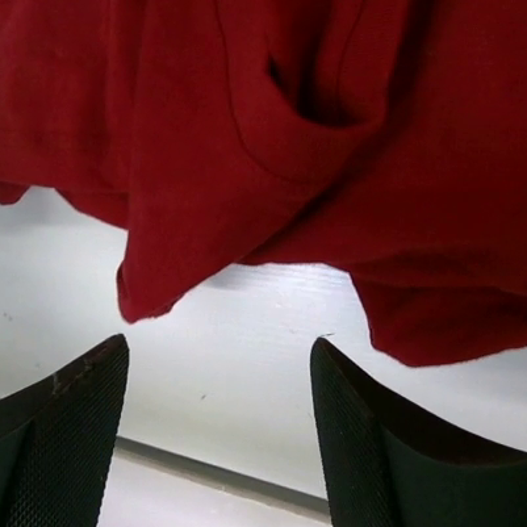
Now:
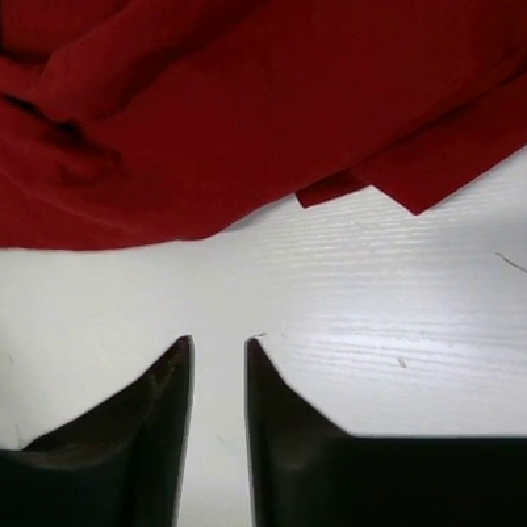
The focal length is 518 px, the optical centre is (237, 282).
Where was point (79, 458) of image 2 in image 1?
on the gripper
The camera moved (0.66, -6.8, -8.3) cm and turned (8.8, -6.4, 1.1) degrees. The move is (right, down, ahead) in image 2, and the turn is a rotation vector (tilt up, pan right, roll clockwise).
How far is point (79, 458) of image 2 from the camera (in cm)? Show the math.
In image 1: it moves with the camera, so can't triangulate
Estimated depth ~ 6.7 cm
